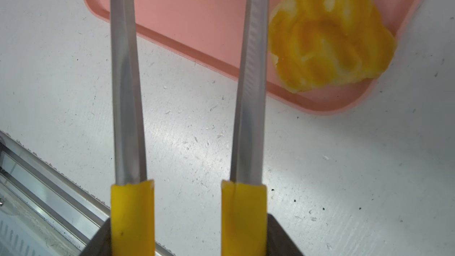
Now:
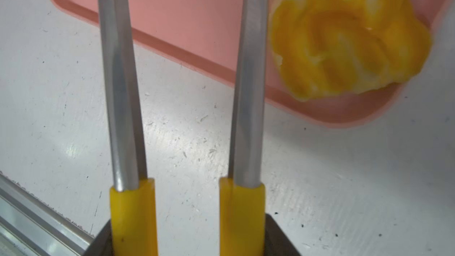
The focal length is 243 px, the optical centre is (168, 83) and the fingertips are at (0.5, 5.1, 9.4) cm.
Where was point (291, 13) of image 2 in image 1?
[285, 21]
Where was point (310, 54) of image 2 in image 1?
[300, 54]
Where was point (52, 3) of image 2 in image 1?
[88, 10]
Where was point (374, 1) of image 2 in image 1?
[349, 13]
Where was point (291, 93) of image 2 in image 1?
[285, 86]
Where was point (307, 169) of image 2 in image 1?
[299, 151]
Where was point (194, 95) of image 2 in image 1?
[205, 88]
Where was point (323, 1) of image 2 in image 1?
[310, 12]
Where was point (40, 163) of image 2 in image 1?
[70, 147]
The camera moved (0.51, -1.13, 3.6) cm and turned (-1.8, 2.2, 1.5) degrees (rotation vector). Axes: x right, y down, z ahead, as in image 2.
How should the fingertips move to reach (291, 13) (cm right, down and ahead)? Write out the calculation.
In image 1: (285, 21)
Lens distortion: small
Without the rotation = (285, 21) rotated by (1.8, -2.2, -1.5) degrees = (273, 11)
Disparity in x = 273 - 291 = -18 px
Pixels from centre = 273 - 168 = 105 px
Depth = (focal length × move right - pixels from centre × move ahead) / disparity = (243 × 0.51 - 105 × 3.6) / (-18) = (123.93 - 378) / (-18) = -254.07 / (-18) = 14.1 cm
Right of the camera ≈ 7.1 cm
Down from the camera ≈ -3.8 cm
From the fingertips = (right, down, depth) - fingertips = (7.1, -3.8, 14.1) - (0.5, 5.1, 9.4) = (6.6, -8.9, 4.7) cm
Would the fingertips close on that exact spot? no
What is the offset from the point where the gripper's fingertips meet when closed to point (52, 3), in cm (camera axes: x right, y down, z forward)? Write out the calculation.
In image 1: (88, 10)
Lens distortion: small
Without the rotation = (88, 10) rotated by (1.8, -2.2, -1.5) degrees = (75, 3)
Disparity in x = 75 - 52 = 23 px
Pixels from centre = 75 - 168 = -93 px
Depth = (focal length × move right - pixels from centre × move ahead) / disparity = (243 × 0.51 - (-93) × 3.6) / 23 = (123.93 - (-334.8)) / 23 = 458.73 / 23 = 19.9 cm
Right of the camera ≈ -9.6 cm
Down from the camera ≈ -6.2 cm
From the fingertips = (right, down, depth) - fingertips = (-9.6, -6.2, 19.9) - (0.5, 5.1, 9.4) = (-10.1, -11.3, 10.5) cm
Would the fingertips close on that exact spot? no
